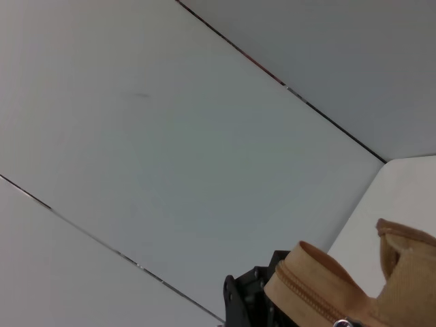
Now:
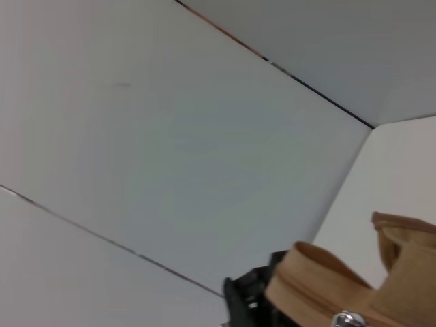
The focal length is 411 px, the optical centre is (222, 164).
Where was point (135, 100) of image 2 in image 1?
[151, 111]
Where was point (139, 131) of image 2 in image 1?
[151, 141]
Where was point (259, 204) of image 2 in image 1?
[263, 227]
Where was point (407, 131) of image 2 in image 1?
[419, 167]
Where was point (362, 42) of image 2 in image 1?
[379, 72]
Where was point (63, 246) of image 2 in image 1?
[62, 249]
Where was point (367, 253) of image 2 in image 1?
[369, 286]
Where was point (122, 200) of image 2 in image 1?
[126, 208]
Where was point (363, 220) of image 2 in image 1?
[368, 252]
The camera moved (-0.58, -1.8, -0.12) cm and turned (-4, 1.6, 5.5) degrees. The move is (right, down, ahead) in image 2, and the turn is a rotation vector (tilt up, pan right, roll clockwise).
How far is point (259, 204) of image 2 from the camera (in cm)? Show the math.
Match in image 1: (263, 227)
Lens distortion: small
Without the rotation = (263, 227) rotated by (4, -1.6, -5.5) degrees = (256, 194)
Parallax in y = 194 - 204 = -10 px
Pixels from centre = 194 - 164 = 30 px
Depth = (focal length · move down - pixels from centre · move ahead) / parallax = (411 · (-1.8) - 30 · (-0.12)) / (-10) = (-739.8 - (-3.6)) / (-10) = -736.2 / (-10) = 73.6 cm
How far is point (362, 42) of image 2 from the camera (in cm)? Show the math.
Match in image 1: (379, 72)
Lens distortion: small
Without the rotation = (379, 72) rotated by (4, -1.6, -5.5) degrees = (358, 28)
Parallax in y = 28 - 42 = -14 px
Pixels from centre = 28 - 164 = -136 px
Depth = (focal length · move down - pixels from centre · move ahead) / parallax = (411 · (-1.8) - (-136) · (-0.12)) / (-14) = (-739.8 - 16.32) / (-14) = -756.12 / (-14) = 54.0 cm
